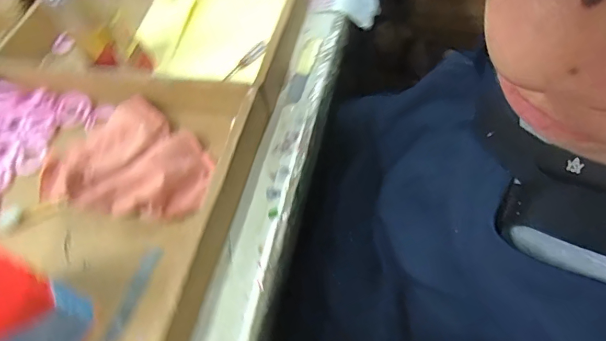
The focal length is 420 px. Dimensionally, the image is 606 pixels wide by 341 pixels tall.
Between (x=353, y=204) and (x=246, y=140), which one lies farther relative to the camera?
(x=353, y=204)

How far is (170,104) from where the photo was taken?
508 millimetres

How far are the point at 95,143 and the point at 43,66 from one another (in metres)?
0.155

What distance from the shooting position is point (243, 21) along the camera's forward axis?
2.082 feet

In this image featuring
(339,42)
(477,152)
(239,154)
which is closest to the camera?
(477,152)

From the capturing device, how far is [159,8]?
0.649m

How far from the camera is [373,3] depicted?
0.644 meters

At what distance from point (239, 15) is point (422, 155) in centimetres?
35.9

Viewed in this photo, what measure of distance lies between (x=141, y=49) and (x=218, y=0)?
163mm

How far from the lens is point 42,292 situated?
1.073 feet

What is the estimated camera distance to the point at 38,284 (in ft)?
1.070

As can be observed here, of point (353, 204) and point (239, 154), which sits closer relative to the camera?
point (239, 154)

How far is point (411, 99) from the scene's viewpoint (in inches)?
22.72

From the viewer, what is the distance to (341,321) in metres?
0.530

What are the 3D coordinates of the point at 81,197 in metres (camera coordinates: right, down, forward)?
(-0.226, 0.028, 0.435)

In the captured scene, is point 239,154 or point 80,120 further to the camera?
point 80,120

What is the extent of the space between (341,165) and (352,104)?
12.2cm

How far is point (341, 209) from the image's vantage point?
570 millimetres

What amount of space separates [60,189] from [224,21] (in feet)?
1.081

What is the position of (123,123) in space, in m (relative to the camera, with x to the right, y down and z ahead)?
(-0.208, -0.054, 0.493)

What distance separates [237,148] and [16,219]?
25.3cm

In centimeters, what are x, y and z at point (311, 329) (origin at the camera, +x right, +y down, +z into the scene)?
(1.2, 20.3, 52.6)

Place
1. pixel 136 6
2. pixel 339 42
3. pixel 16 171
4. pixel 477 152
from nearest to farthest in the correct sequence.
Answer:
pixel 477 152, pixel 16 171, pixel 339 42, pixel 136 6
